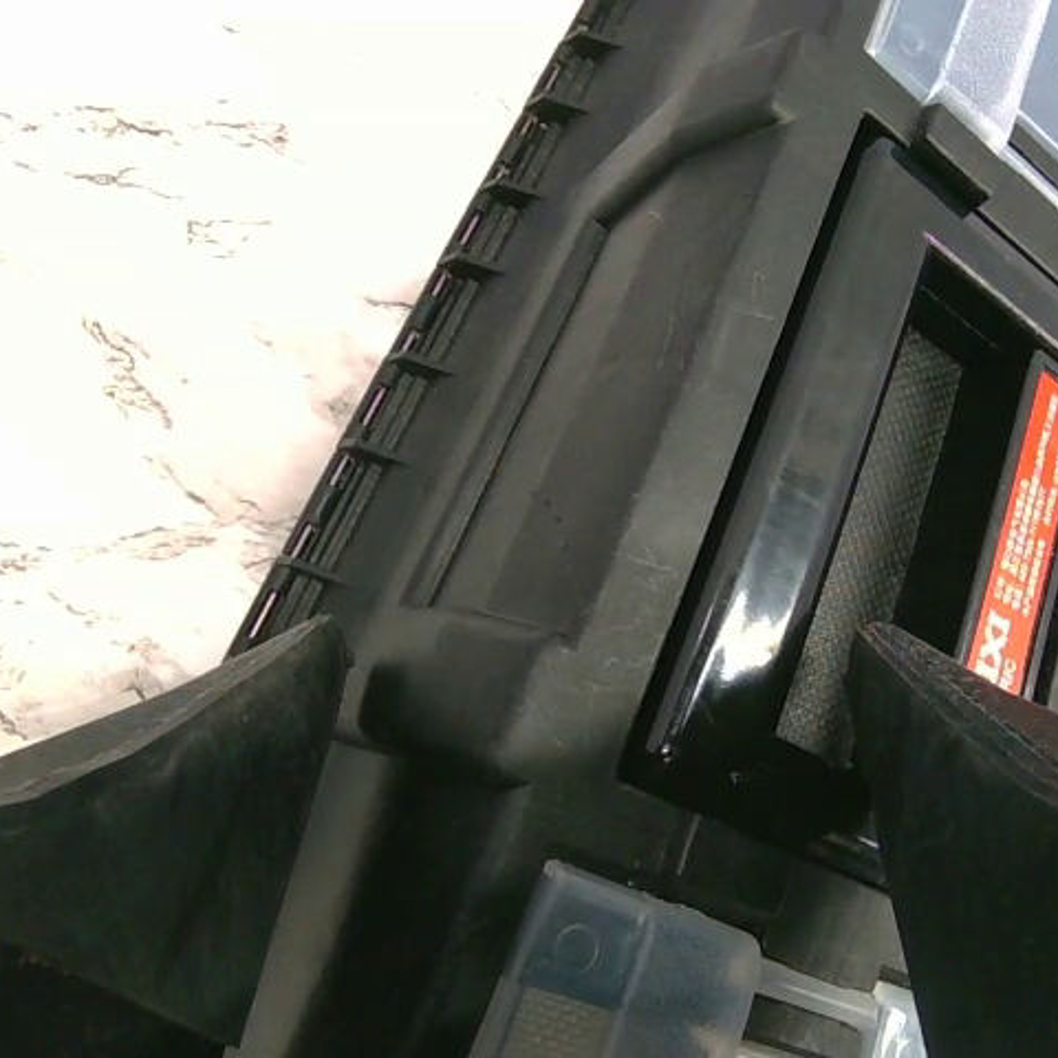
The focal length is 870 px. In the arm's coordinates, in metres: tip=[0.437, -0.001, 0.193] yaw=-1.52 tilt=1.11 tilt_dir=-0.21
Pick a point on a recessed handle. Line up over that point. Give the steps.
Recessed handle: pixel (849, 530)
Where the gripper would land: (597, 648)
Gap right in the image ~ 0.041 m
Gap up in the image ~ 0.021 m
Image right, in the arm's axes = (cos(yaw), sin(yaw)) = (cos(-1.52), sin(-1.52)) = (0.051, -0.999)
Image up, in the arm's axes = (-sin(yaw), cos(yaw)) = (0.999, 0.051)
Move = gap right * image right + gap up * image up = 0.041 * (0.051, -0.999) + 0.021 * (0.999, 0.051) = (0.023, -0.040) m
New position = tip + move = (0.437, -0.001) + (0.023, -0.040) = (0.460, -0.041) m
Length of the move = sqrt(0.023**2 + (-0.040)**2) = 0.046 m
Lined up before moving (within 0.02 m)? 0.046 >= 0.02, so no
